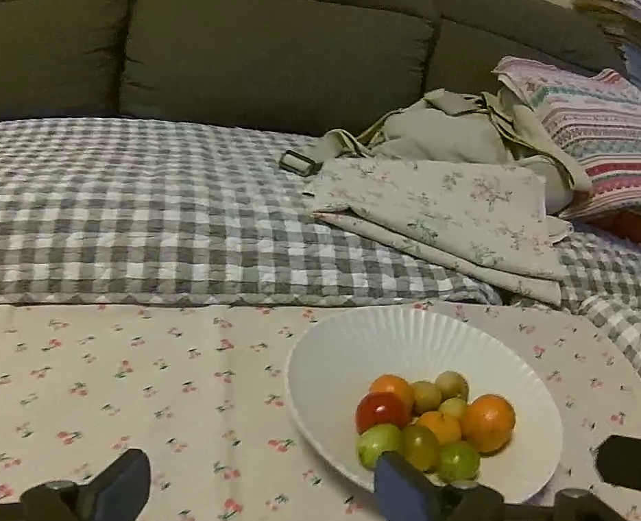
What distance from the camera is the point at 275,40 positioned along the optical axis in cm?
89.6

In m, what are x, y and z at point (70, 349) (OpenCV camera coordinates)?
(-0.209, 0.070, 0.388)

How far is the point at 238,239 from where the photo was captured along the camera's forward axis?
50.0 cm

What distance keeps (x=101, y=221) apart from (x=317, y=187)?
0.251m

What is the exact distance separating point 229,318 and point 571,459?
32.2 cm

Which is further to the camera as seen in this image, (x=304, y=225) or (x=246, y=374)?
(x=304, y=225)

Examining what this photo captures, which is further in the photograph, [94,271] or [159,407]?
[94,271]

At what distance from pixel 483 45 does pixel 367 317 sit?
2.666 feet

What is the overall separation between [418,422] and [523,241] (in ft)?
1.130

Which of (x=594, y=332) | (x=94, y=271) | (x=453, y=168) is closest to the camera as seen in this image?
(x=94, y=271)

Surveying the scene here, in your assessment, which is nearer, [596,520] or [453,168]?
[596,520]

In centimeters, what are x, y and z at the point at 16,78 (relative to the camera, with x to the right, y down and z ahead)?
(-56.1, -37.3, 80.9)

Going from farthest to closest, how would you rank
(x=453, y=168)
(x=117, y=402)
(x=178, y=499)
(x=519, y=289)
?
1. (x=453, y=168)
2. (x=519, y=289)
3. (x=117, y=402)
4. (x=178, y=499)

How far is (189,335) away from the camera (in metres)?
0.426

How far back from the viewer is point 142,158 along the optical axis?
67.1 cm

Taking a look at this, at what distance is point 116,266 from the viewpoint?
17.73 inches

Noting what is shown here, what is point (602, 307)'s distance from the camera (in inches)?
20.71

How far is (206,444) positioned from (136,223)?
0.248 metres

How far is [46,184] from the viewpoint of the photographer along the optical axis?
0.511m

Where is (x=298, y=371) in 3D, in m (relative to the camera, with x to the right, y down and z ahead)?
(-0.015, 0.079, 0.356)

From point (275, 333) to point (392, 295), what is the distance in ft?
0.416

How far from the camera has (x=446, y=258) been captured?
1.777ft

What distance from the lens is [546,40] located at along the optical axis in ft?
3.326
